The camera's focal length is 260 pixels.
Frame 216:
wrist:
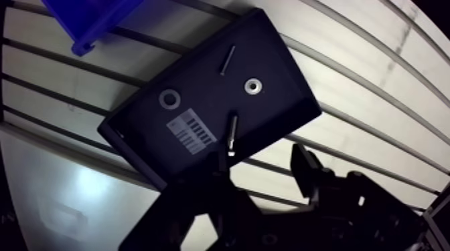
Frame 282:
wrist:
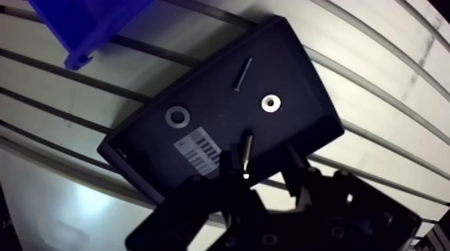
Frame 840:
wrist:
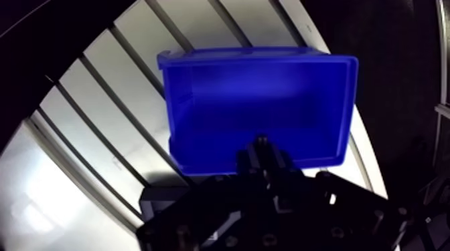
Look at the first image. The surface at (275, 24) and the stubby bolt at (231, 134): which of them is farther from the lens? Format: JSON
{"answer": "stubby bolt at (231, 134)"}
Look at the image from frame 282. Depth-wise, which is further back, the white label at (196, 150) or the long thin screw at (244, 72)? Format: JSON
{"answer": "white label"}
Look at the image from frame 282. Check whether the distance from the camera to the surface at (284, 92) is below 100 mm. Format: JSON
{"answer": false}
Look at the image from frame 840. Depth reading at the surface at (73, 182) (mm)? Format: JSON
{"answer_mm": 307}
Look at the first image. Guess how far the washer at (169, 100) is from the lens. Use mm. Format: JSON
{"answer_mm": 270}
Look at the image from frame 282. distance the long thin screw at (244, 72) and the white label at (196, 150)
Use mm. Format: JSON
{"answer_mm": 93}
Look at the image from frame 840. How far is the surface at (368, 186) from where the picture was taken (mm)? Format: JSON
{"answer_mm": 329}
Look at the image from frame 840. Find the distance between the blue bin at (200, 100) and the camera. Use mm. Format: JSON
{"answer_mm": 273}
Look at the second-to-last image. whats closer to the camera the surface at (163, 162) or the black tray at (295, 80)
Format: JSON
{"answer": "black tray at (295, 80)"}
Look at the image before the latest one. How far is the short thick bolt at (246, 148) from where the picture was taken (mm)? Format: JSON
{"answer_mm": 248}
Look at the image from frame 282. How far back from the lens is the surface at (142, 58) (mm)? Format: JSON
{"answer_mm": 223}
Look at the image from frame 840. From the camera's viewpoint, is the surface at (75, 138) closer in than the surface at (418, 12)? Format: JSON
{"answer": true}
